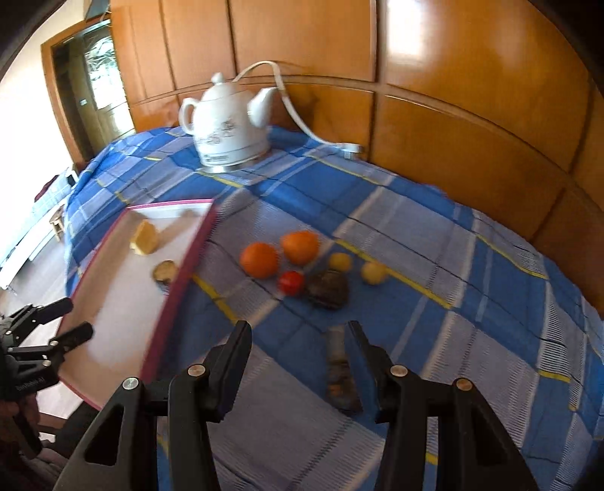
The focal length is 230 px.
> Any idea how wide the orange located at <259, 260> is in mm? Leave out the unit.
42
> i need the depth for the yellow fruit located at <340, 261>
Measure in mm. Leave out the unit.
250
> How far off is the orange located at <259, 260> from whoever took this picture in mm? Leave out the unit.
237
